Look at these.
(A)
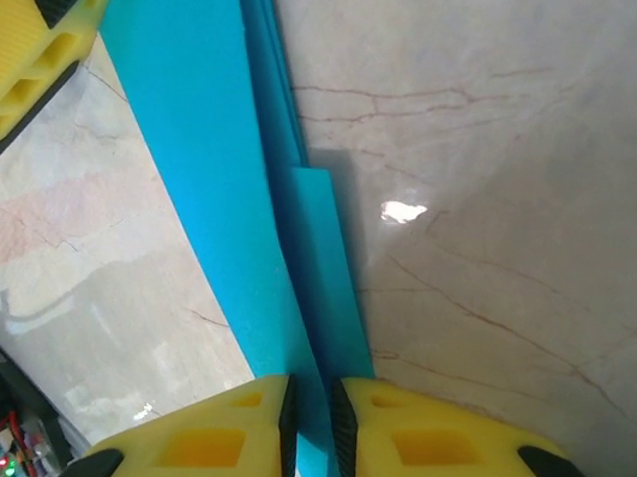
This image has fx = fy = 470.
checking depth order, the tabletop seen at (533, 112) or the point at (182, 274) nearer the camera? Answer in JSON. {"answer": "tabletop seen at (533, 112)"}
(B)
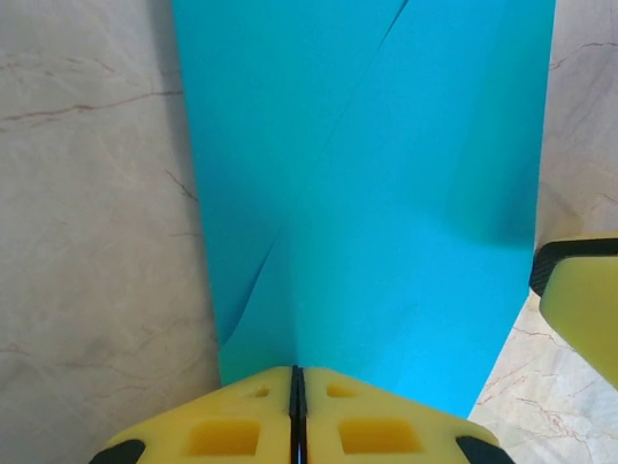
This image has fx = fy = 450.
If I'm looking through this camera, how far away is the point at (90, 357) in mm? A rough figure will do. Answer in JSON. {"answer_mm": 69}
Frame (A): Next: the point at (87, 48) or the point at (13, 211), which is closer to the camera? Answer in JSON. {"answer": "point at (87, 48)"}
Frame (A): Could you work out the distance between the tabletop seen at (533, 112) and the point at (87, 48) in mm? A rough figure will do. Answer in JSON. {"answer_mm": 95}
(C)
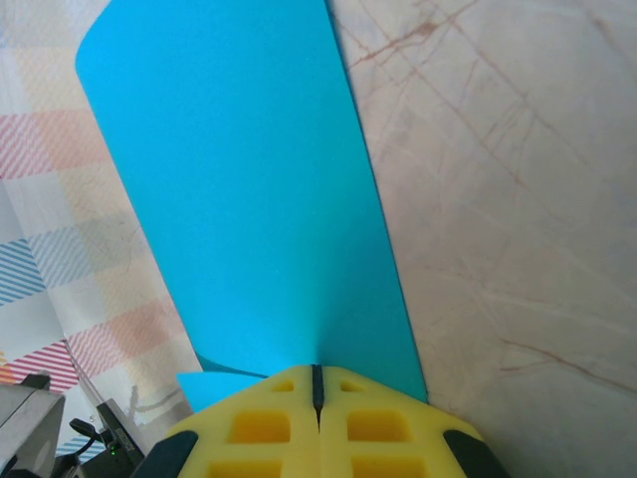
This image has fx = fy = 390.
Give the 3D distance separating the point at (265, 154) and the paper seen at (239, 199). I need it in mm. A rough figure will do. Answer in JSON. {"answer_mm": 17}
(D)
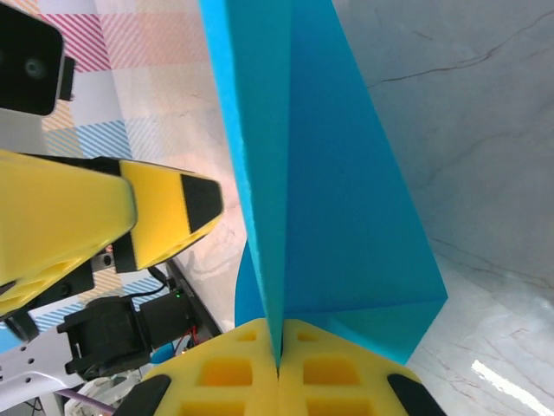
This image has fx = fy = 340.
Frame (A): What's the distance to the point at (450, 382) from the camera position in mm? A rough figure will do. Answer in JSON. {"answer_mm": 75}
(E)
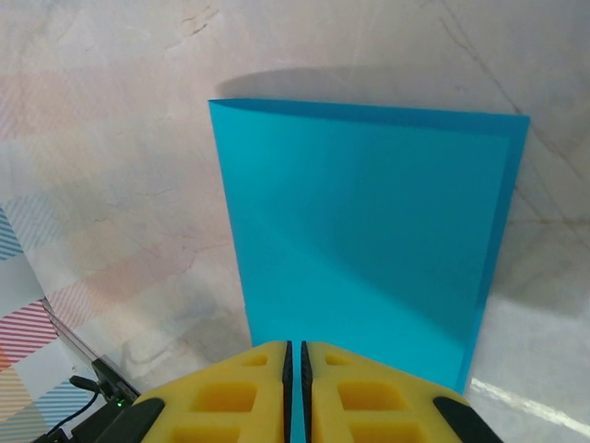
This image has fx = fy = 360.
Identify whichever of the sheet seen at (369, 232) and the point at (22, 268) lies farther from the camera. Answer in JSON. {"answer": "point at (22, 268)"}
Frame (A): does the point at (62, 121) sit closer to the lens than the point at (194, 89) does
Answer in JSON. {"answer": false}
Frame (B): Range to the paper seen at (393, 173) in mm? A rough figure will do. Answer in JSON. {"answer_mm": 94}
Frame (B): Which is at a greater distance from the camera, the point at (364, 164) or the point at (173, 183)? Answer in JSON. {"answer": "point at (364, 164)"}
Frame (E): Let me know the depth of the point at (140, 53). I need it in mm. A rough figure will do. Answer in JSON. {"answer_mm": 151}
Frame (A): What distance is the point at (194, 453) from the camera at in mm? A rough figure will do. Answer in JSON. {"answer_mm": 73}
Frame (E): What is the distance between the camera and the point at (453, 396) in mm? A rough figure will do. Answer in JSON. {"answer_mm": 63}
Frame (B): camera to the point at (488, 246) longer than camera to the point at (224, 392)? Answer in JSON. {"answer": true}
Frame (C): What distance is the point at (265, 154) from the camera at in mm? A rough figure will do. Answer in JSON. {"answer_mm": 83}
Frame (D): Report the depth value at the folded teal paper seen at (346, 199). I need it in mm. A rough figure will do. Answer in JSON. {"answer_mm": 96}
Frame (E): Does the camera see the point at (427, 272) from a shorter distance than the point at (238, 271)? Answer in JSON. {"answer": true}
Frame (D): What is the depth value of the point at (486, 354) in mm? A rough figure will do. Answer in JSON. {"answer_mm": 99}
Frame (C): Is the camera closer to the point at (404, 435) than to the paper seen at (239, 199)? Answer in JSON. {"answer": true}
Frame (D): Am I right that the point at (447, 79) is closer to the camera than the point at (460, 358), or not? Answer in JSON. {"answer": true}
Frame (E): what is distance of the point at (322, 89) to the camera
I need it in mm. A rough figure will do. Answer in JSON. {"answer_mm": 103}
